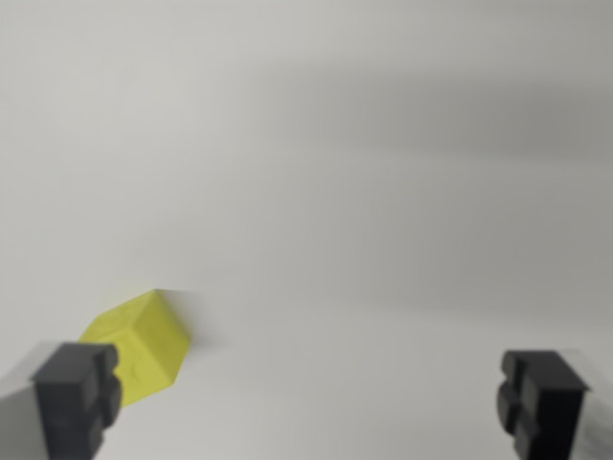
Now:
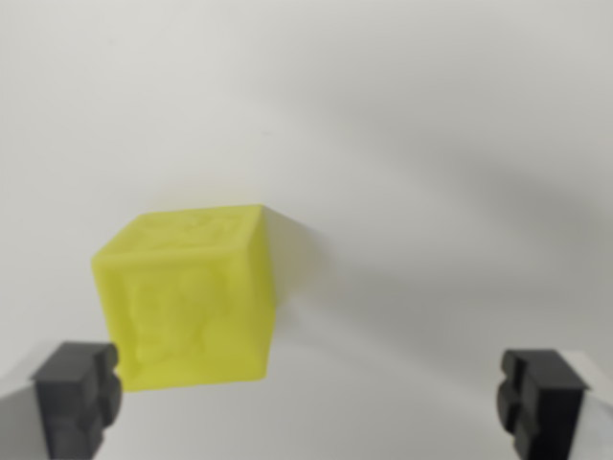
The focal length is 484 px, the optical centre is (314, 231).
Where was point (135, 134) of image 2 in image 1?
[74, 278]
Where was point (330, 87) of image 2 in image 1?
[159, 218]
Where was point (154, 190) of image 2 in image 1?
[97, 302]
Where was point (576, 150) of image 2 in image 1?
[305, 199]
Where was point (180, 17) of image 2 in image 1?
[69, 215]
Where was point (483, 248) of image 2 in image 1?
[285, 267]
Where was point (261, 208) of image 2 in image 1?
[155, 291]
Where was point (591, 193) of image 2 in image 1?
[327, 217]
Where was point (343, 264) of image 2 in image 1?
[214, 303]
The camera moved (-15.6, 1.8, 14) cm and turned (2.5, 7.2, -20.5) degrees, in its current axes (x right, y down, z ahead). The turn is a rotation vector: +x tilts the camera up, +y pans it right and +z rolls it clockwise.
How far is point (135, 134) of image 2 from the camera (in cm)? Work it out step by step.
Same point in image 1: (74, 278)
Lens distortion: small
Without the rotation = (74, 278) rotated by (-2.5, -7.2, 20.5) degrees = (-12, 198)
Shift in x = -12 - 135 = -147 px
Pixels from centre = -12 - 314 = -326 px
Depth = (focal length · move right - pixels from centre · move ahead) / shift = (484 · (-15.6) - (-326) · 14) / (-147) = (-7550.4 - (-4564)) / (-147) = -2986.4 / (-147) = 20.3 cm
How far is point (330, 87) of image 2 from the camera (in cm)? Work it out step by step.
Same point in image 1: (159, 218)
Lens distortion: small
Without the rotation = (159, 218) rotated by (-2.5, -7.2, 20.5) degrees = (102, 172)
Shift in x = 102 - 330 = -228 px
Pixels from centre = 102 - 314 = -212 px
Depth = (focal length · move right - pixels from centre · move ahead) / shift = (484 · (-15.6) - (-212) · 14) / (-228) = (-7550.4 - (-2968)) / (-228) = -4582.4 / (-228) = 20.1 cm
